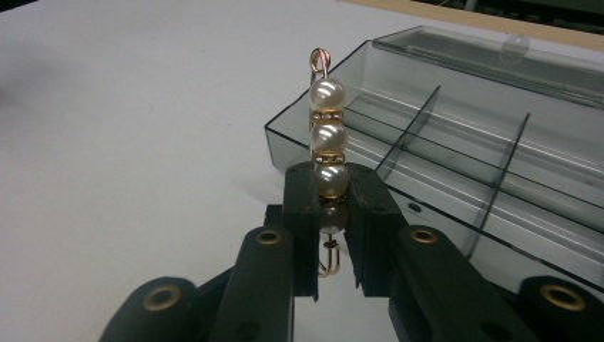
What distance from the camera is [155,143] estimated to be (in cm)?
24.4

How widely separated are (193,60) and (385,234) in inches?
12.78

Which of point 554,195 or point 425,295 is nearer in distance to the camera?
point 425,295

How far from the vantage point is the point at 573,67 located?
0.880 ft

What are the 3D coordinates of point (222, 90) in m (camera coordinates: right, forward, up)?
(-0.073, 0.288, 0.075)

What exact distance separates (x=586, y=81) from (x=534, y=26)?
0.566 ft

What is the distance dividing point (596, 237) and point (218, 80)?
30.0cm

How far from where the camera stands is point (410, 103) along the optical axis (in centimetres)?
24.8

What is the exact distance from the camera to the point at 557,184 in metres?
0.189

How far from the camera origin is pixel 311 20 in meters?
0.384

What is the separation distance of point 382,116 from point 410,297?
0.198 metres

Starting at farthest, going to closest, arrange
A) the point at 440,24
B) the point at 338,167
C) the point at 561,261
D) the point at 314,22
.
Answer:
the point at 314,22
the point at 440,24
the point at 561,261
the point at 338,167

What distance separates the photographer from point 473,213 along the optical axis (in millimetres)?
179

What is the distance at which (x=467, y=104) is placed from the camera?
0.729 feet

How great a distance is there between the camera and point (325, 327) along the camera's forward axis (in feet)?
0.474

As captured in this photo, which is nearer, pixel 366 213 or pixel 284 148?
pixel 366 213

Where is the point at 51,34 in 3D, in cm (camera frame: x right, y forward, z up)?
(-33.6, 41.5, 18.3)

